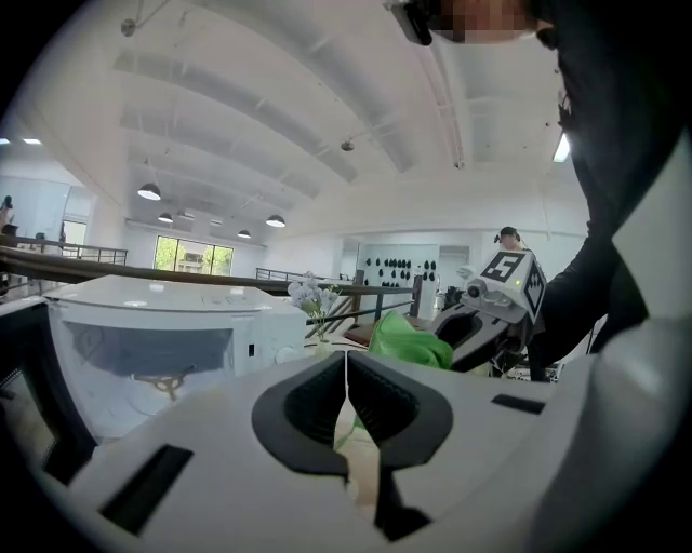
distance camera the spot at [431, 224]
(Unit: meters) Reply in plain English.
The image puts the spot at [431, 224] at a depth of 2.83m.
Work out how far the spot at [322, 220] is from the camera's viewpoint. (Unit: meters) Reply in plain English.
The image puts the spot at [322, 220] at a depth of 4.43m.
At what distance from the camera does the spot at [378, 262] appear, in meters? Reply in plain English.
From where the picture was taken, the spot at [378, 262] is about 5.31m away.
